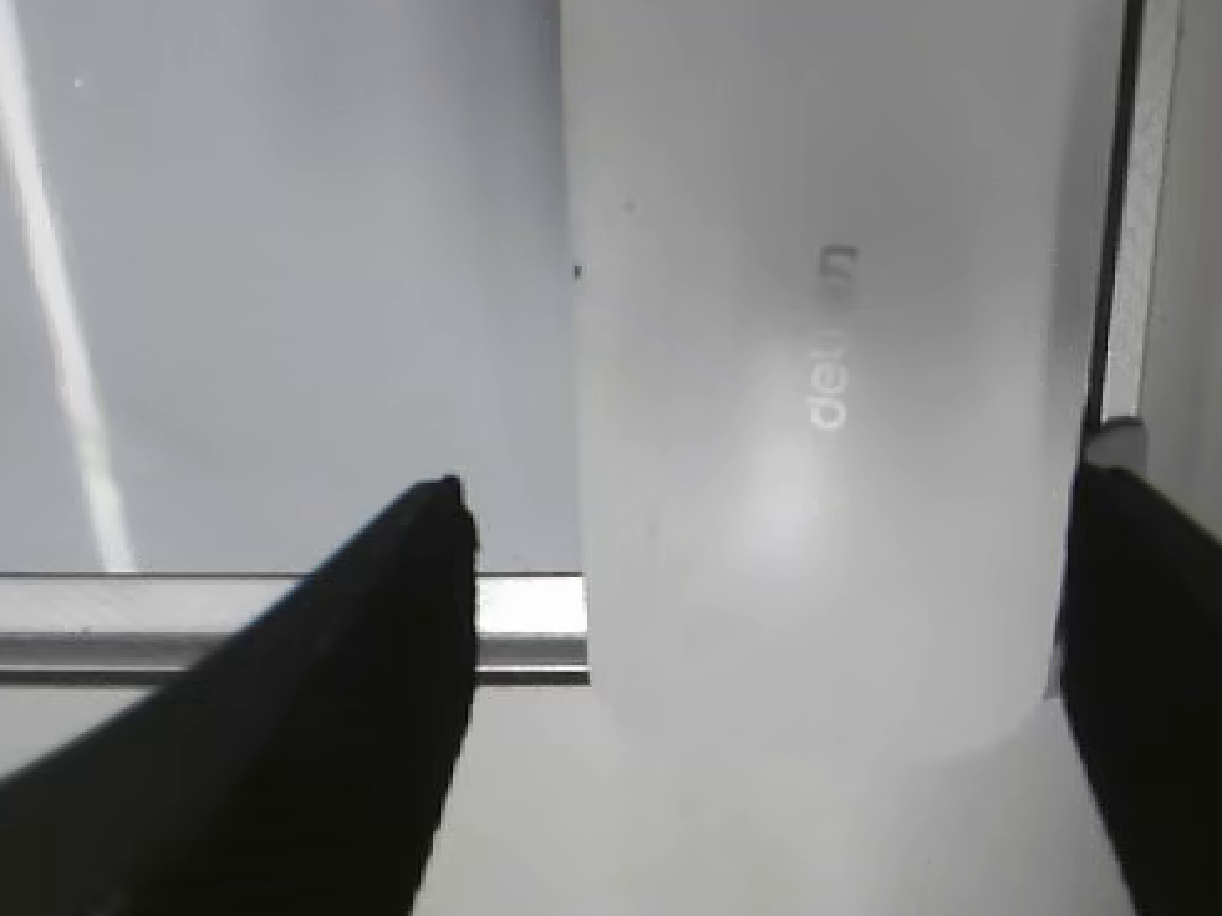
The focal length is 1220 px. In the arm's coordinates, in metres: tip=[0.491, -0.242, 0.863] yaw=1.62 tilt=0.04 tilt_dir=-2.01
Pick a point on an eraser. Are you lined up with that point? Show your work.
Eraser: at (822, 247)
Spot straight below the gripper: (770, 381)
Gap right in the picture ≈ 0.006 m
Gap up in the picture ≈ 0.018 m
Picture right, in the arm's axes = (cos(yaw), sin(yaw)) = (cos(1.62), sin(1.62)) = (-0.049, 0.999)
Picture up, in the arm's axes = (-sin(yaw), cos(yaw)) = (-0.999, -0.049)
Move = gap right × picture right + gap up × picture up = 0.006 × (-0.049, 0.999) + 0.018 × (-0.999, -0.049) = (-0.018, 0.005) m
Goal = tip + move = (0.491, -0.242) + (-0.018, 0.005) = (0.473, -0.237) m
Length of the move = √((-0.018)² + 0.005²) = 0.019 m
Lined up (within 0.02 m)? 0.019 < 0.02, so yes
